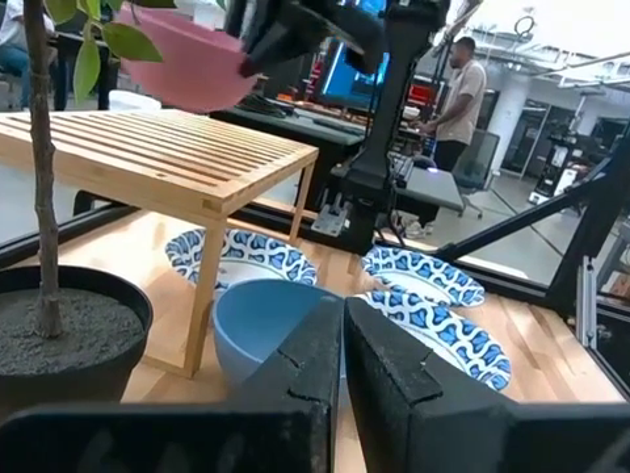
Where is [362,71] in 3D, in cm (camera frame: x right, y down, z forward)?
(4.4, -15.4, 40.0)

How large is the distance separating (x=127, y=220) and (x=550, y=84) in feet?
15.860

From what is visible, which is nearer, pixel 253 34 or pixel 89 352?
pixel 89 352

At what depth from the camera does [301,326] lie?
0.086 meters

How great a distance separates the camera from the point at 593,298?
26.34 inches

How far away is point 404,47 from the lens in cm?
64.0

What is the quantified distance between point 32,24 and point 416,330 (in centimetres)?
46.7

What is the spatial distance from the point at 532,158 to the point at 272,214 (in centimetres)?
458.2

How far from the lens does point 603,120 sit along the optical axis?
14.165 ft

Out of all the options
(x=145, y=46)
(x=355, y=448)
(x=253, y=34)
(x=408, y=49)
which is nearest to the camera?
(x=145, y=46)

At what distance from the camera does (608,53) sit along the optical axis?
414.6cm

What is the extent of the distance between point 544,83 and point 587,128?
64.2 centimetres

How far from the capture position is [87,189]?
0.325m

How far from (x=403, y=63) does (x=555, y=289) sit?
1.486 ft

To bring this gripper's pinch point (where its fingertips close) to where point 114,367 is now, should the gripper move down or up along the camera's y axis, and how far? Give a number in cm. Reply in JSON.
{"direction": "down", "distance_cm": 5.3}

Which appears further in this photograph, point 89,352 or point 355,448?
point 355,448

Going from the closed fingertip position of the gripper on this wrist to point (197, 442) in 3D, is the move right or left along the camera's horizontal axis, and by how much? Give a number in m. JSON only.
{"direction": "left", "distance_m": 0.017}

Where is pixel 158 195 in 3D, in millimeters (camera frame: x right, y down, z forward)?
(-118, -31, 317)

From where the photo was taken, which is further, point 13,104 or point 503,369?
point 13,104

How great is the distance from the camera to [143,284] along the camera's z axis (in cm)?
48.6

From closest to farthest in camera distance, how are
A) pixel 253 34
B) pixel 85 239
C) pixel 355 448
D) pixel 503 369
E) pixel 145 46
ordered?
pixel 145 46 → pixel 355 448 → pixel 253 34 → pixel 503 369 → pixel 85 239

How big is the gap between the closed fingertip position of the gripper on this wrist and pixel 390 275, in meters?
0.571

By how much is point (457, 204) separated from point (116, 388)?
0.983 meters

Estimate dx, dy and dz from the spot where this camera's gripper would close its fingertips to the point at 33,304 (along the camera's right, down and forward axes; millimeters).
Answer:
(-194, 25, 164)

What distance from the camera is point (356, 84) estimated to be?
109.2cm

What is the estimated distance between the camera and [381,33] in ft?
1.185

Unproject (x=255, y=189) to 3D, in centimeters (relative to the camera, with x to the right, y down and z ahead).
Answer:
(-5.4, -4.2, 38.4)
